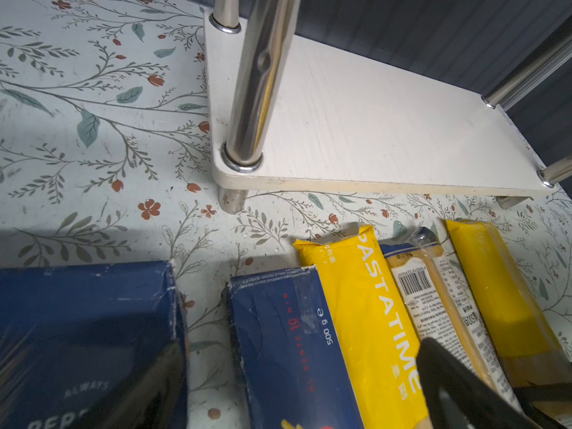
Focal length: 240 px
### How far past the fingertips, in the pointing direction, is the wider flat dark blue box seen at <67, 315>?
11 mm forward.

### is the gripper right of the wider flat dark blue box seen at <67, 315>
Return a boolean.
true

